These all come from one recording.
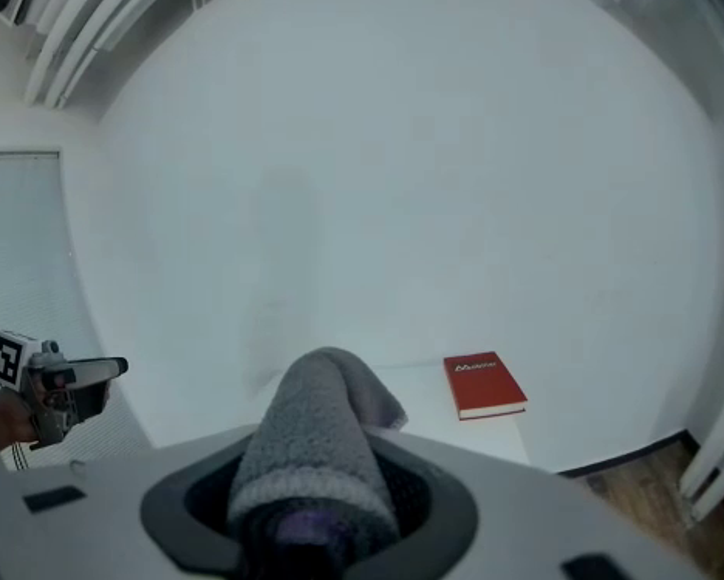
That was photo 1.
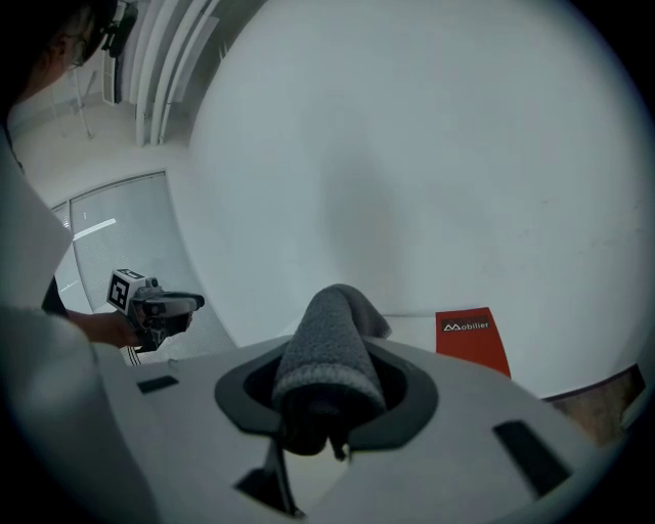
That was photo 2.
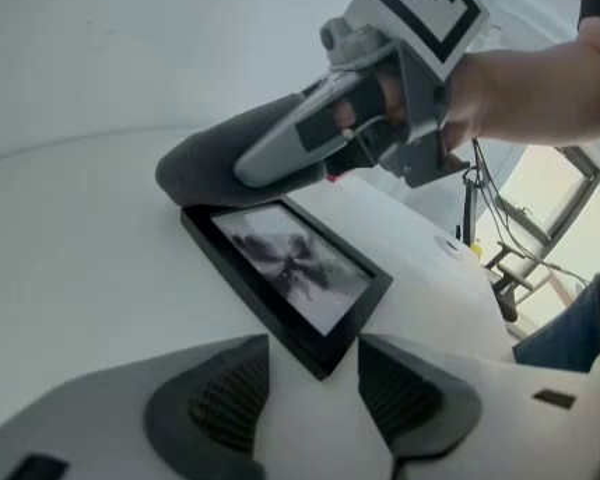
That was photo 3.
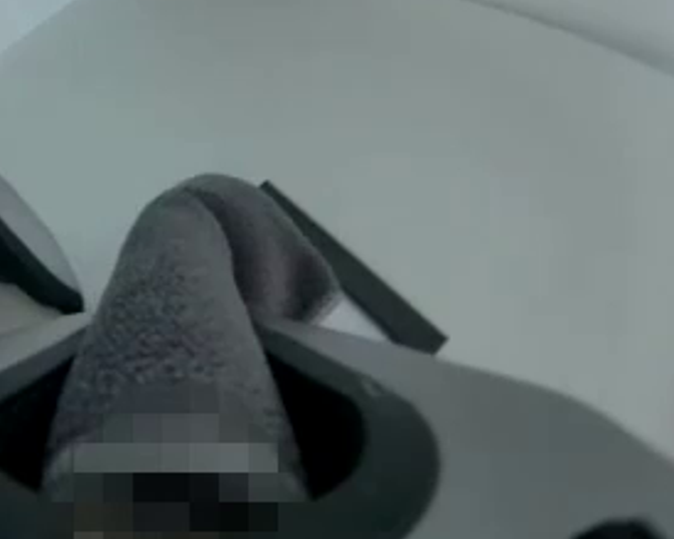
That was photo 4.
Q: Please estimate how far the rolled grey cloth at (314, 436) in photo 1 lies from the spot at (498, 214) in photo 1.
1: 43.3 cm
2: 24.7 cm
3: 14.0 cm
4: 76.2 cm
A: 4
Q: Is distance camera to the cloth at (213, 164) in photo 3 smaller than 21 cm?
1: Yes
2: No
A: 1
